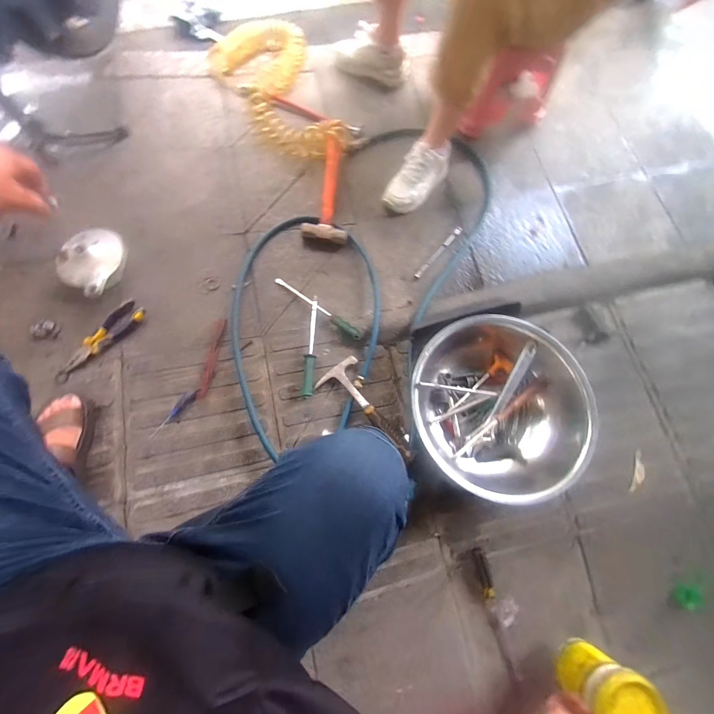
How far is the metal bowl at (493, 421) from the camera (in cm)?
70.7
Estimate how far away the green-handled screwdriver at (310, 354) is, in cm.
75.7
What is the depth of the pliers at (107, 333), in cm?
69.9
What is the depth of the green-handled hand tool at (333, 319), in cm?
78.1
